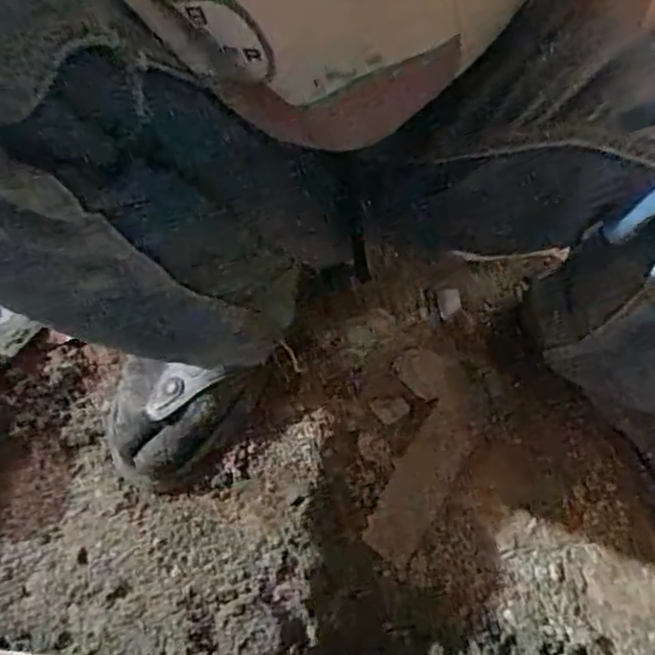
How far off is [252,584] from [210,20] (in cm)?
38.8

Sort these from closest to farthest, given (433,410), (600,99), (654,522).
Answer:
(600,99) → (654,522) → (433,410)

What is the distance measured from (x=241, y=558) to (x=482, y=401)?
23.0cm

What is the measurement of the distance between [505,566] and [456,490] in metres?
0.07

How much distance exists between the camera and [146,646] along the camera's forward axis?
44.9cm

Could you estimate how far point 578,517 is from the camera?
510 mm

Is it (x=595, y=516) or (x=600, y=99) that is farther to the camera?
(x=595, y=516)

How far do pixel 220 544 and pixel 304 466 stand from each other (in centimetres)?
8.7

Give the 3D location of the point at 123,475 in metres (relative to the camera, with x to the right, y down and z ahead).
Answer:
(-0.164, 0.118, 0.534)

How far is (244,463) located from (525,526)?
223 millimetres

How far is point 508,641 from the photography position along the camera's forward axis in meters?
0.47

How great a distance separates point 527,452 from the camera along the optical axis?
535 millimetres

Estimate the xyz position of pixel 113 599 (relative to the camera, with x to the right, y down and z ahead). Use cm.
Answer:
(-15.3, 19.5, 47.7)

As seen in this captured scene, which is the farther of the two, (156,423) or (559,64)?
(156,423)

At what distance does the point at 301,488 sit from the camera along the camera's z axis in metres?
0.53

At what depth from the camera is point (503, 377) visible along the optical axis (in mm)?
560

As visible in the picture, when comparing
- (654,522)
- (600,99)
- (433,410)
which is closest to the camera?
(600,99)

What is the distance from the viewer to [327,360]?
0.57 m

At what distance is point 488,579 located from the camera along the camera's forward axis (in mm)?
494

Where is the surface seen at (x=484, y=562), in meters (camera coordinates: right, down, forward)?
(0.117, 0.176, 0.501)

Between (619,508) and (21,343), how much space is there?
1.689 ft

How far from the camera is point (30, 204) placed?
0.24 m

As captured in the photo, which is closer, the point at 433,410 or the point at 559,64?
the point at 559,64
